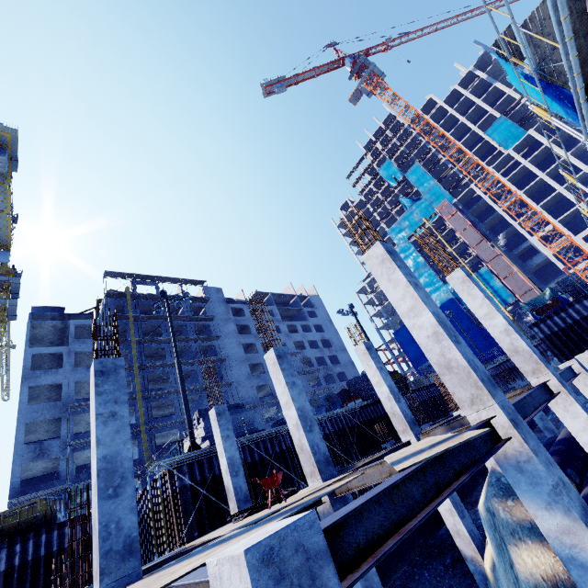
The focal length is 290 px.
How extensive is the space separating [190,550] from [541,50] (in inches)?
1202

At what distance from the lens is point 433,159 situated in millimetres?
73438

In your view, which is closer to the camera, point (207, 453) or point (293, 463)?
point (207, 453)

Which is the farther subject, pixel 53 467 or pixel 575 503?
pixel 53 467

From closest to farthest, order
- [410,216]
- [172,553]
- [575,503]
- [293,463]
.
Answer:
[575,503]
[172,553]
[293,463]
[410,216]

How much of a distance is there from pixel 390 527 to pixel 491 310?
349 inches

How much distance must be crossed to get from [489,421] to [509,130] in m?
74.5

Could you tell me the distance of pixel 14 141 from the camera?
40344 millimetres

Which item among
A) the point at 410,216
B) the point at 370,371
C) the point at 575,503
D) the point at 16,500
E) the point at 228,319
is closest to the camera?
the point at 575,503

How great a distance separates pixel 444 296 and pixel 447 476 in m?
64.9

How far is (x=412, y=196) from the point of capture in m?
72.4

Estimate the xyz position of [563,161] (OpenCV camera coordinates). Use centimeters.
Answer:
(4658, -2293, 5078)

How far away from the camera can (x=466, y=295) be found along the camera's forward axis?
10070mm

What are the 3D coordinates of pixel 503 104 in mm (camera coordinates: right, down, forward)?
(44145, -40070, 62094)

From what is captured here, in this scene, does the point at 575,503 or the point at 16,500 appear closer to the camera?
the point at 575,503

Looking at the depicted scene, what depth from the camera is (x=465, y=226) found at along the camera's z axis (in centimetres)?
5819

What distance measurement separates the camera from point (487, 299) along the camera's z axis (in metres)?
9.61

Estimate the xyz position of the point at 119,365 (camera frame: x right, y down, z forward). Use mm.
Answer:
(-4046, 1655, 6832)

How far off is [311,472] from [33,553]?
1815 cm

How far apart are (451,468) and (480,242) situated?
63.4m

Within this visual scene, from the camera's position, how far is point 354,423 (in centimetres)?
2280

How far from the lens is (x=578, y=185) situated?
8.41 metres

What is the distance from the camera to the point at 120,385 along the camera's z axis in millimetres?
6574
